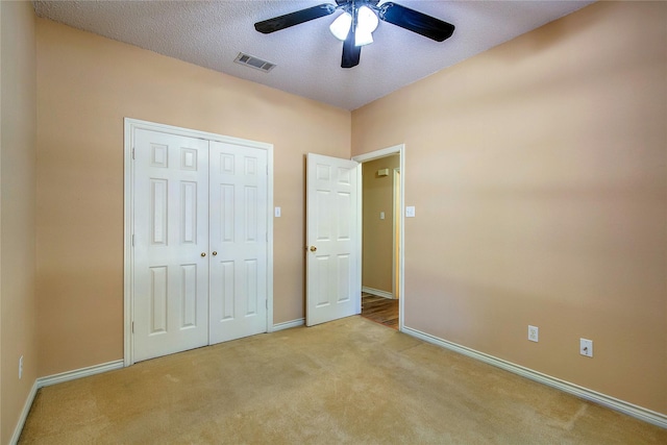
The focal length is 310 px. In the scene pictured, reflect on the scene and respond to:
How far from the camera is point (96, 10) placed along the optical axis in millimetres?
2174

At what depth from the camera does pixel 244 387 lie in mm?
2244

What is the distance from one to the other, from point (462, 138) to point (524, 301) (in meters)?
1.51

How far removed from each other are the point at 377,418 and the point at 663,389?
1711mm

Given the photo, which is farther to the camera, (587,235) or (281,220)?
(281,220)

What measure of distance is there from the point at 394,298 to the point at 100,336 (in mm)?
3677

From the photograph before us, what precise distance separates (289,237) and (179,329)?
1412 millimetres

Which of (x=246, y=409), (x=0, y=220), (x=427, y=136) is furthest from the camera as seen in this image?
(x=427, y=136)

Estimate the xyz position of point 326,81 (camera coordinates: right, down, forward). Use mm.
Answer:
(-72, -1490, 3234)

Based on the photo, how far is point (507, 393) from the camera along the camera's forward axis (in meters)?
2.16

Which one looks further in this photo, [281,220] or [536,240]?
[281,220]

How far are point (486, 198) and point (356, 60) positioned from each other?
1579 millimetres

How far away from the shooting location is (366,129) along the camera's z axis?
385 centimetres

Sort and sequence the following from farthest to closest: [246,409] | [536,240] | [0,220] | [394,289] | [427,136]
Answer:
[394,289] → [427,136] → [536,240] → [246,409] → [0,220]

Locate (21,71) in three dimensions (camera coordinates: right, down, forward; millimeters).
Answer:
(-1913, -926, 1872)

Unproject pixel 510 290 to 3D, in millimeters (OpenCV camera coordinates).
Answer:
(1451, 557, 2510)

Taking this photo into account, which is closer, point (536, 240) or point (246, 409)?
point (246, 409)

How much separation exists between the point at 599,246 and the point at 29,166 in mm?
3862

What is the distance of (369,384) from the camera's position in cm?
228

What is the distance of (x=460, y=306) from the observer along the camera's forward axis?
2854 mm

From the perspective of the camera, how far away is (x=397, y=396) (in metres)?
2.12

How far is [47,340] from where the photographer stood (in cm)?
226

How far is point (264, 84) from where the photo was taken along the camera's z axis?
3.31 m
